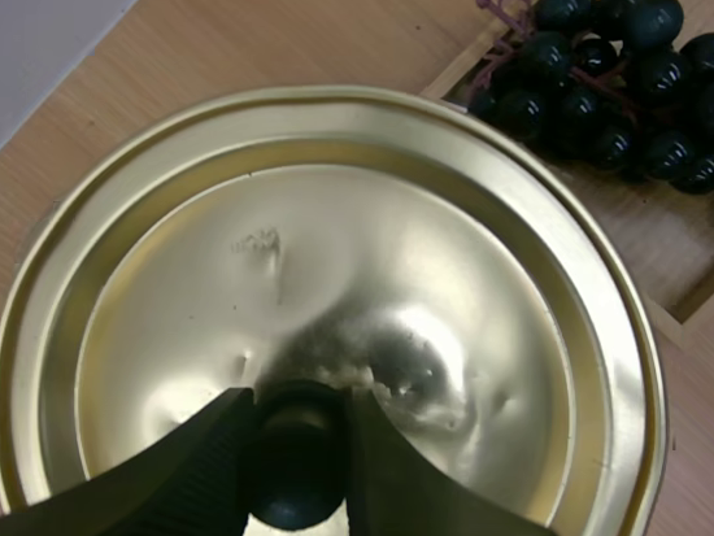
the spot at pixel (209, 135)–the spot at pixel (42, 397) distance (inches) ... 3.5
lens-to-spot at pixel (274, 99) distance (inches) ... 5.5
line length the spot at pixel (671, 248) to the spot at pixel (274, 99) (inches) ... 8.1
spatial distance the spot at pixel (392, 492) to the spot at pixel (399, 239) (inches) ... 3.2
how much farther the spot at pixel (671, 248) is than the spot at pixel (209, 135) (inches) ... 4.0
